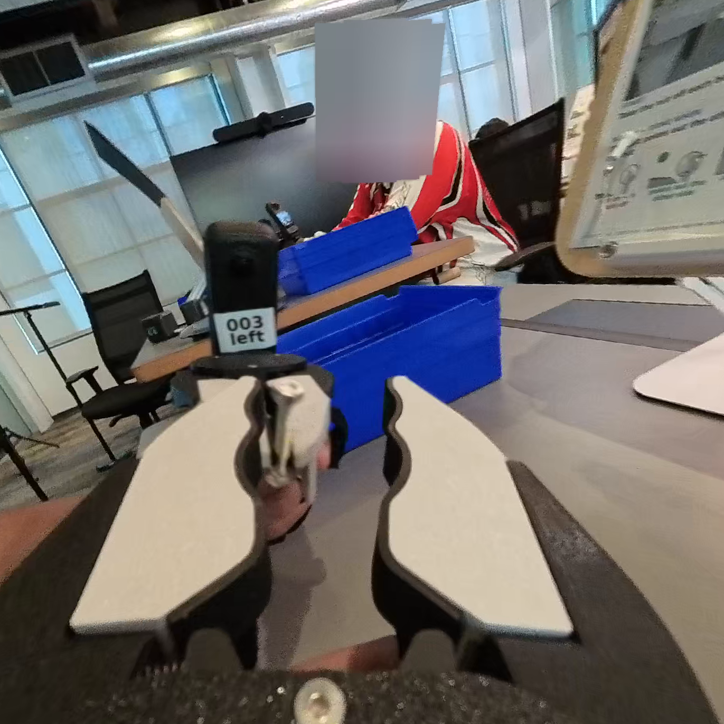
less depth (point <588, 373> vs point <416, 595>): point <416, 595>
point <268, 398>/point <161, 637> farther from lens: point <268, 398>
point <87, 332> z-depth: 179.3 inches
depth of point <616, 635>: 2.4 inches
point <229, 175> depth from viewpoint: 148.1 inches
